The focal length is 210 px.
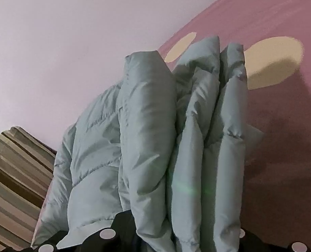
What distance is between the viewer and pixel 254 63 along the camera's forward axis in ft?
0.724

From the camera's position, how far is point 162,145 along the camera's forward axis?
9.4 cm

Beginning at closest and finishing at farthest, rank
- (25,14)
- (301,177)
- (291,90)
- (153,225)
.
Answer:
(153,225) → (301,177) → (291,90) → (25,14)

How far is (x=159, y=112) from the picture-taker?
0.334 ft

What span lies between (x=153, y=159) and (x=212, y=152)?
0.027 m

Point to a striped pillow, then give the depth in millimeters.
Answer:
[7,180], 1002 millimeters

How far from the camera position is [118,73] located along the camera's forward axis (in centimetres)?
85.8

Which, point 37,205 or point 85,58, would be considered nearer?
point 85,58

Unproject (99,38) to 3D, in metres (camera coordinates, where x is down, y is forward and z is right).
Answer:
(-0.350, 0.751, -0.226)

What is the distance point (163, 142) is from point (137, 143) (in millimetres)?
12

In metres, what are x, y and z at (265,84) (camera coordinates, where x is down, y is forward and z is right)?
(-0.045, 0.189, 0.111)

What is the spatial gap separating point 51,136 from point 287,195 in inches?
53.04

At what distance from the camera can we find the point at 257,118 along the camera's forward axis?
0.569 ft

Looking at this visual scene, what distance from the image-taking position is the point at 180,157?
9.0 cm

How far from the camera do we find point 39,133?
1230mm

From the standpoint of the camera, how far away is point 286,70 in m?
0.173

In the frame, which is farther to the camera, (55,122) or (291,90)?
(55,122)
